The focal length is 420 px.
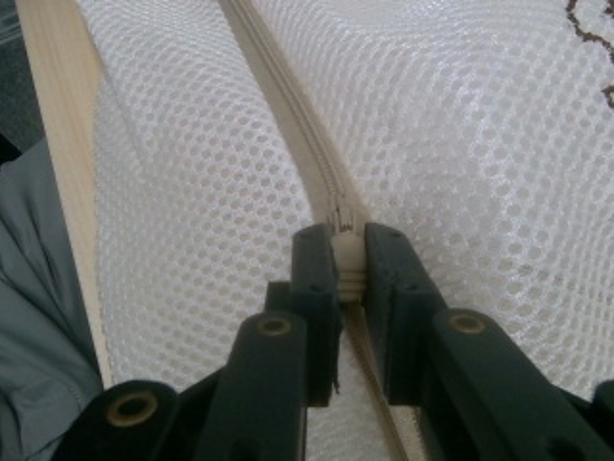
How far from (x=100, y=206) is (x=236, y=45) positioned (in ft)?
0.25

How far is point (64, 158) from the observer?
17.7 cm

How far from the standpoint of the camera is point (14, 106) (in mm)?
1002

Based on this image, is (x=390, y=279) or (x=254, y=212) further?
(x=254, y=212)

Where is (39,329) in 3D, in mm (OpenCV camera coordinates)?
(-142, 52, 220)

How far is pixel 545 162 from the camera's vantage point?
0.11 meters

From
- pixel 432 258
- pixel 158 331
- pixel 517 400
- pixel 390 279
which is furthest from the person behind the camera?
pixel 158 331

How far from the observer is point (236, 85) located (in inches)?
5.09

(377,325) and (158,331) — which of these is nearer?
(377,325)

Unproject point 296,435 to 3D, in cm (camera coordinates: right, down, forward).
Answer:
(-0.1, 2.4, 4.8)

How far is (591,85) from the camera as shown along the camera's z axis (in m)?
0.11

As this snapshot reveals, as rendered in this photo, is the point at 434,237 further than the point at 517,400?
Yes

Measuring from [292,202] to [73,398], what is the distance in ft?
0.58

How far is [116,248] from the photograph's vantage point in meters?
0.15

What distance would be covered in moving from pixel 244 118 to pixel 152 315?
6.9cm

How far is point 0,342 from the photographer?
0.703 ft

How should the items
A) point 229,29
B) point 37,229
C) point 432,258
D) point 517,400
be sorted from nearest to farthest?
point 517,400
point 432,258
point 229,29
point 37,229

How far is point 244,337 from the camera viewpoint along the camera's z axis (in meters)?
0.07

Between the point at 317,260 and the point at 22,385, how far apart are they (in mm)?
209

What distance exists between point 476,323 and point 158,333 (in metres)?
0.10

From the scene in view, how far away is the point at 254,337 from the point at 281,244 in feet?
0.13

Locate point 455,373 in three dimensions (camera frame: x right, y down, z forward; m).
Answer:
(0.021, 0.020, 0.059)

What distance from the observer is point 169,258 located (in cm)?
13.4
